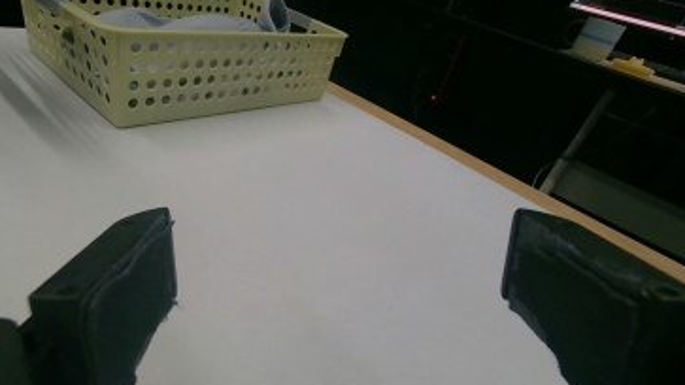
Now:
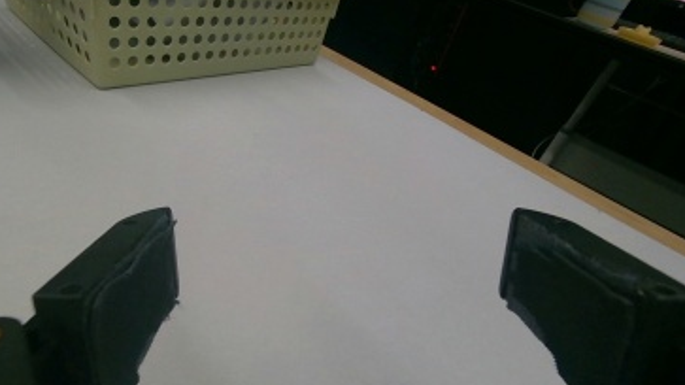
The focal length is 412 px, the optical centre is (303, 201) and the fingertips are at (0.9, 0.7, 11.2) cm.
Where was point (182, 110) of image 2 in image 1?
[196, 147]
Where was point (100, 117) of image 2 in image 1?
[120, 156]
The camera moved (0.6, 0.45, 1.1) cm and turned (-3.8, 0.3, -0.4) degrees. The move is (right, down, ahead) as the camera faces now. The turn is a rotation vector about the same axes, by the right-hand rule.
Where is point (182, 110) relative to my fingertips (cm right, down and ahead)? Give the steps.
In image 1: (196, 147)
Lens distortion: small
Corrected for the turn = (196, 147) rotated by (3.8, -0.3, 0.4) degrees = (193, 118)
Parallax in x = 193 - 182 = 11 px
Pixels from centre = 193 - 303 = -110 px
Depth = (focal length · move right - pixels from centre · move ahead) / parallax = (412 · 0.6 - (-110) · 1.1) / 11 = (247.2 - (-121)) / 11 = 368.2 / 11 = 33.5 cm
Right of the camera = (x - centre x) · depth / focal length = (182 - 303) · 33.5 / 412 = -9.8 cm
Down from the camera = (y - centre y) · depth / focal length = (110 - 201) · 33.5 / 412 = -7.4 cm
From the fingertips = (right, down, depth) - fingertips = (-9.8, -7.4, 33.5) - (0.9, 0.7, 11.2) = (-10.7, -8.1, 22.3) cm
If I closed now, would that point be between the fingertips? no
